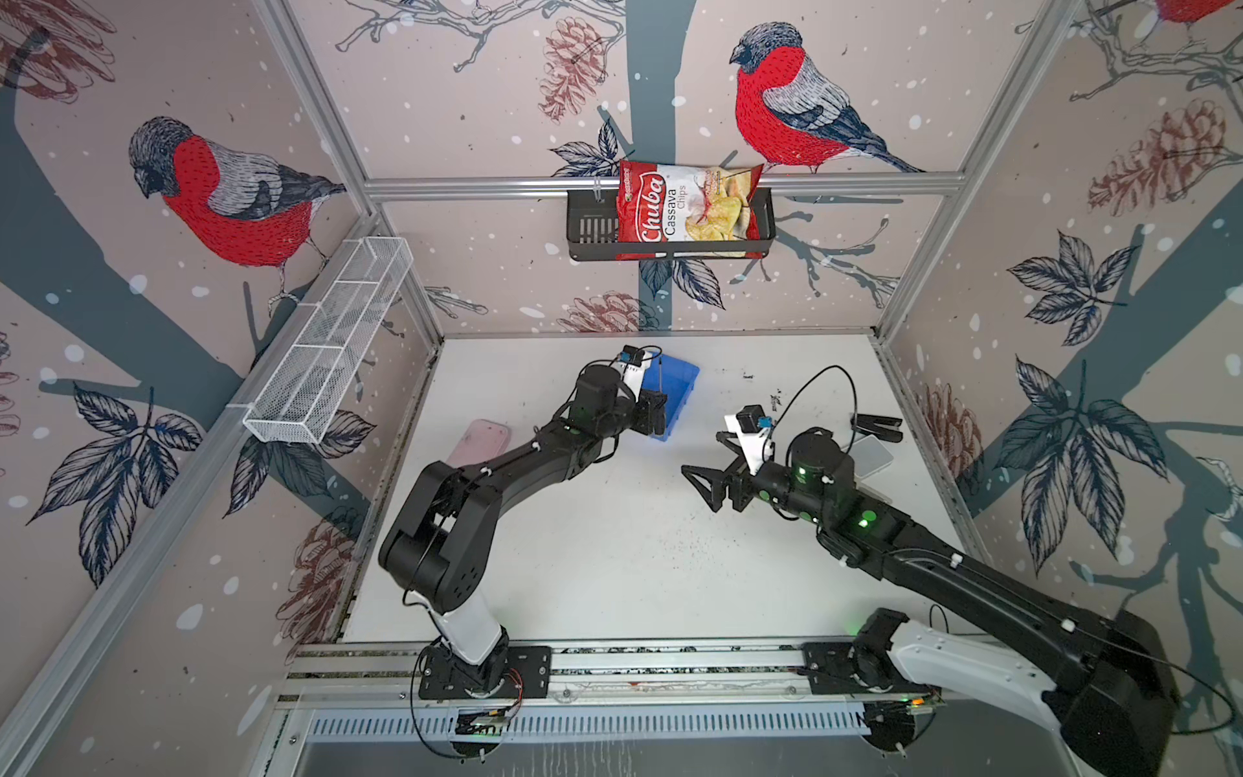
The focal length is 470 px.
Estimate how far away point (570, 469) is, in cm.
64.8
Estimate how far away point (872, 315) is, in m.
1.228
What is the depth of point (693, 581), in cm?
84.9
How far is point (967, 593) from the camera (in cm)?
48.1
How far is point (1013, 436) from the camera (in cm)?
84.6
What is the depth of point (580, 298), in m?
1.204
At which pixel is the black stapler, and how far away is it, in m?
(881, 427), 1.019 m
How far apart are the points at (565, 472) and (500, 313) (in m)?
0.700
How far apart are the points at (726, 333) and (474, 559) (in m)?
0.942
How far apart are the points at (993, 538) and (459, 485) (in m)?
0.985
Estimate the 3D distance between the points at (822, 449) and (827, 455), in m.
0.011
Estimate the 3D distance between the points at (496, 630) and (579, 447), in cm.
27.2
